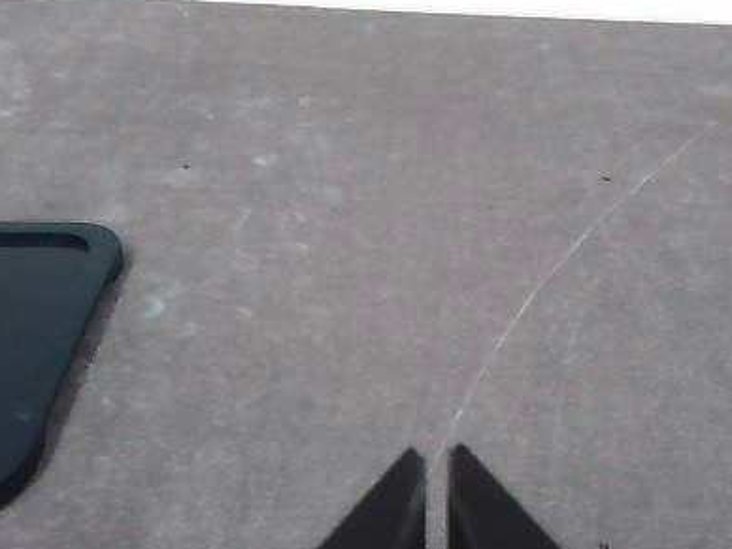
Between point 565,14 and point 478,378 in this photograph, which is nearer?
point 478,378

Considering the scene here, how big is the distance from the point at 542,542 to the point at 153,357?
0.252 m

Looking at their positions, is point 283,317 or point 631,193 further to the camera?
point 631,193

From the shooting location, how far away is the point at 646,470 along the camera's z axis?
0.278m

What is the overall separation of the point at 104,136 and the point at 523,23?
0.358 metres

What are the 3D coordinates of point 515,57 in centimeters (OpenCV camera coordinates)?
(10.9, -15.7, 61.0)

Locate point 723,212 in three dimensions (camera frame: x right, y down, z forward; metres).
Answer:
(0.184, -0.032, 0.427)

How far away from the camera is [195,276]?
369mm

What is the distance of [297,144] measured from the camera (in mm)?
480

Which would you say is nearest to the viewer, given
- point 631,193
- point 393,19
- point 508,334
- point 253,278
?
point 508,334

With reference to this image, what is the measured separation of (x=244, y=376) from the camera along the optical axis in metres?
0.315

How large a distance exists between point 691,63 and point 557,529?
18.27 inches

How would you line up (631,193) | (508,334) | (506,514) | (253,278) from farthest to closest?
1. (631,193)
2. (253,278)
3. (508,334)
4. (506,514)

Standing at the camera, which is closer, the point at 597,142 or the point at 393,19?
the point at 597,142

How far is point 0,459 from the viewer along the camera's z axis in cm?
27.3

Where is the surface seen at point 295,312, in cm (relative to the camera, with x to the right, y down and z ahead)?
(-2.9, 1.5, 35.0)

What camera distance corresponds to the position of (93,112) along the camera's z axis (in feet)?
1.656

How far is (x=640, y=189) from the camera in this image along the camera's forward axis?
0.445 metres

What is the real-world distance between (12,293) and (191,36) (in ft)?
1.071

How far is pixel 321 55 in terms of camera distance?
0.598 metres

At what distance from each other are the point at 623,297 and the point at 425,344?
95 mm

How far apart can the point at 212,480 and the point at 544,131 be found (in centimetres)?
31.7

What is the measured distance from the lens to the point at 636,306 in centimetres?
35.6
